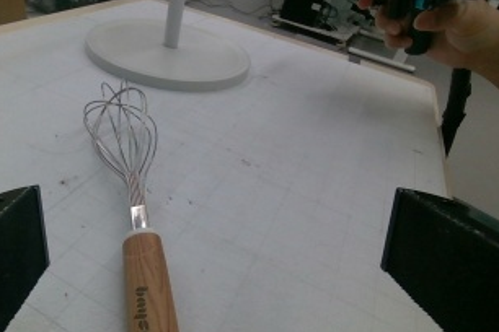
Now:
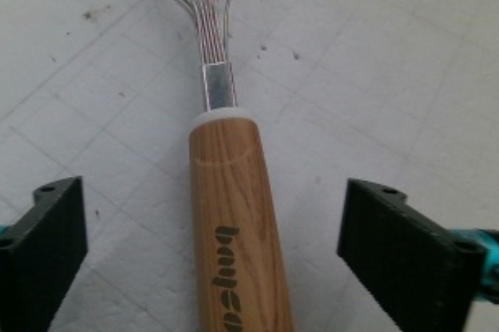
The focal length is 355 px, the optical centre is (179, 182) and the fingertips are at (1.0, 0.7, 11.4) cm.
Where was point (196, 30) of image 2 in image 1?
[127, 188]
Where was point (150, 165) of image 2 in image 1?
[100, 266]
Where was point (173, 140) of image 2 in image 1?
[114, 252]
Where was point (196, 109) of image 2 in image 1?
[128, 233]
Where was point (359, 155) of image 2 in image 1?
[227, 255]
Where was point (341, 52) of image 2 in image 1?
[217, 199]
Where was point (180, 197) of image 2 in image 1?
[118, 283]
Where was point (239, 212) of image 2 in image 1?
[148, 279]
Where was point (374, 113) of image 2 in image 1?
[236, 232]
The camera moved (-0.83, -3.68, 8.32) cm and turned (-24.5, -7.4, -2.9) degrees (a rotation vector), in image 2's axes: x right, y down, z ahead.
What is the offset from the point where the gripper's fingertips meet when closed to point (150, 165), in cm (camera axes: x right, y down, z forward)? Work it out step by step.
Same point in image 1: (100, 266)
Lens distortion: small
With the camera's turn undone = (100, 266) rotated by (24.5, 7.4, 2.9) degrees = (148, 109)
Shift in y = 109 - 165 = -56 px
Pixels from centre = 109 - 182 = -73 px
Depth = (focal length * move down - pixels from centre * move ahead) / shift = (355 * (-3.68) - (-73) * 8.32) / (-56) = (-1306.4 - (-607.36)) / (-56) = -699.04 / (-56) = 12.5 cm
Right of the camera = (x - centre x) * depth / focal length = (150 - 179) * 12.5 / 355 = -1.0 cm
Down from the camera = (y - centre y) * depth / focal length = (165 - 182) * 12.5 / 355 = -0.6 cm
Offset = (right, down, depth) - fingertips = (-1.0, -0.6, 12.5) - (1.0, 0.7, 11.4) = (-2.0, -1.3, 1.1) cm
Is that point where the fingertips would close? no
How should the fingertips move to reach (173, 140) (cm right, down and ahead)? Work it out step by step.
Same point in image 1: (114, 252)
Lens distortion: small
With the camera's turn undone = (114, 252) rotated by (24.5, 7.4, 2.9) degrees = (161, 96)
Shift in y = 96 - 140 = -44 px
Pixels from centre = 96 - 182 = -86 px
Depth = (focal length * move down - pixels from centre * move ahead) / shift = (355 * (-3.68) - (-86) * 8.32) / (-44) = (-1306.4 - (-715.52)) / (-44) = -590.88 / (-44) = 13.4 cm
Right of the camera = (x - centre x) * depth / focal length = (173 - 179) * 13.4 / 355 = -0.2 cm
Down from the camera = (y - centre y) * depth / focal length = (140 - 182) * 13.4 / 355 = -1.6 cm
Offset = (right, down, depth) - fingertips = (-0.2, -1.6, 13.4) - (1.0, 0.7, 11.4) = (-1.2, -2.3, 2.0) cm
Is that point where the fingertips would close? no
